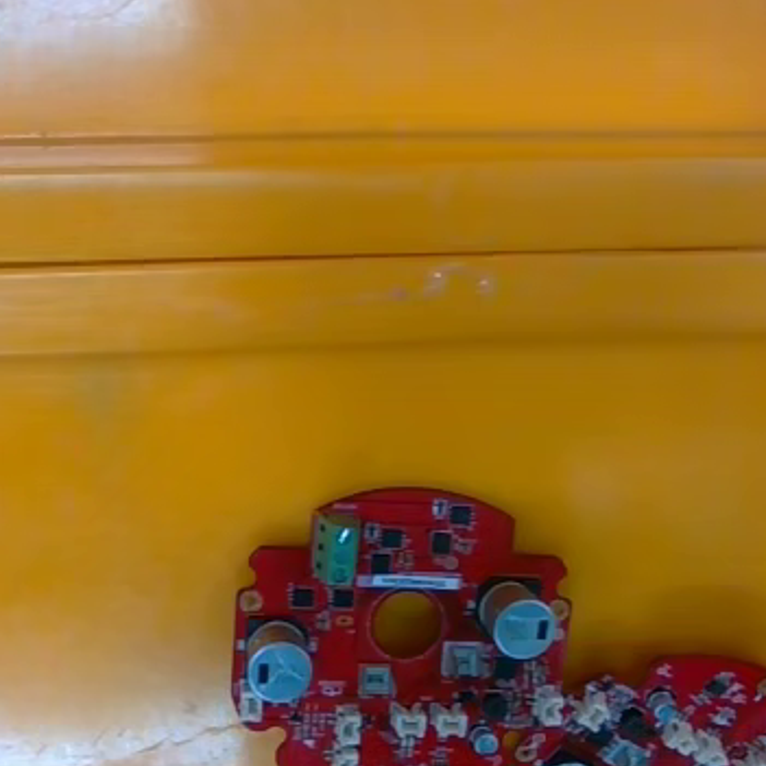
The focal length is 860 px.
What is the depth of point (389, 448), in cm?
22.4
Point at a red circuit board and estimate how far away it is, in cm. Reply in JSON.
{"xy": [450, 555], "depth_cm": 23.0}
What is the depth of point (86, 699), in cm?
24.1
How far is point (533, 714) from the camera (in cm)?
23.7
